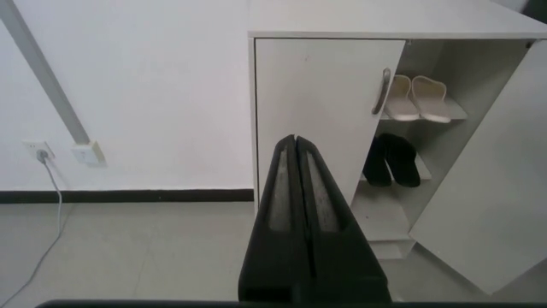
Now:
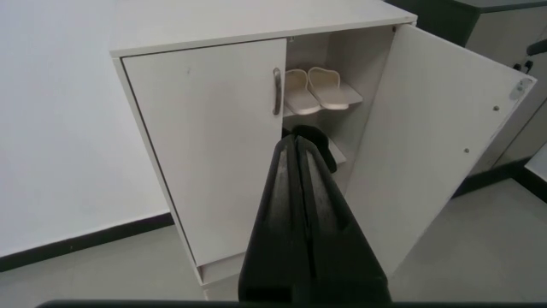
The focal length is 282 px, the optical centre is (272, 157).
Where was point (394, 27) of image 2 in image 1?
[529, 43]
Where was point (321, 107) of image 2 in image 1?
[420, 116]
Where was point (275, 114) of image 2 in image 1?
[374, 113]
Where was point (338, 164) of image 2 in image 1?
[422, 181]
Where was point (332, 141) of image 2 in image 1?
[419, 155]
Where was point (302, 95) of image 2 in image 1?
[402, 101]
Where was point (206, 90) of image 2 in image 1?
[317, 78]
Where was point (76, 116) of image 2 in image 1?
[191, 87]
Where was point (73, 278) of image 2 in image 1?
[155, 224]
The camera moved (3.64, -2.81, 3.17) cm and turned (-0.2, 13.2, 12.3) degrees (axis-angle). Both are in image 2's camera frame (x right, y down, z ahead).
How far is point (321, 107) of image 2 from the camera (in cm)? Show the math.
In image 1: (420, 116)
Lens distortion: small
Corrected for the turn = (420, 116) rotated by (0.2, -13.2, -12.3) degrees = (335, 97)
Disparity in x = 335 - 321 = 14 px
Pixels from centre = 335 - 272 = 63 px
Depth = (focal length × move right - pixels from centre × move ahead) / disparity = (282 × 3.64 - 63 × 3.17) / 14 = (1026.48 - 199.71) / 14 = 826.77 / 14 = 59.1 cm
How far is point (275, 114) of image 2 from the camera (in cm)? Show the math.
In image 1: (374, 113)
Lens distortion: small
Corrected for the turn = (374, 113) rotated by (0.2, -13.2, -12.3) degrees = (295, 101)
Disparity in x = 295 - 275 = 20 px
Pixels from centre = 295 - 272 = 23 px
Depth = (focal length × move right - pixels from centre × move ahead) / disparity = (282 × 3.64 - 23 × 3.17) / 20 = (1026.48 - 72.91) / 20 = 953.57 / 20 = 47.7 cm
